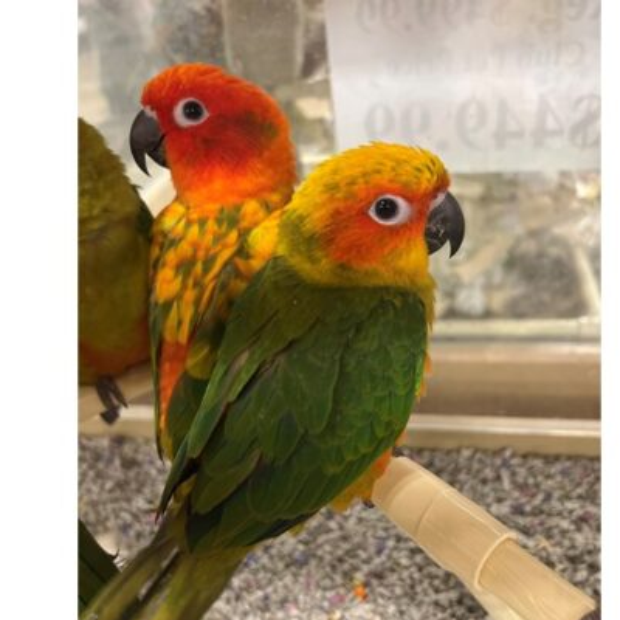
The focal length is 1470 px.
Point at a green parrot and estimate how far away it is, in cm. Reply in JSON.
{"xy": [106, 304], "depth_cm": 48.8}
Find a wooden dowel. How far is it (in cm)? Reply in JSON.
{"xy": [490, 569], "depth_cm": 44.4}
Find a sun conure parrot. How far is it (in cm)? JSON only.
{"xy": [202, 227], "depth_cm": 47.5}
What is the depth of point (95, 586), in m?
0.48
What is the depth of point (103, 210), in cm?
49.0
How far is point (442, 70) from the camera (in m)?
0.46
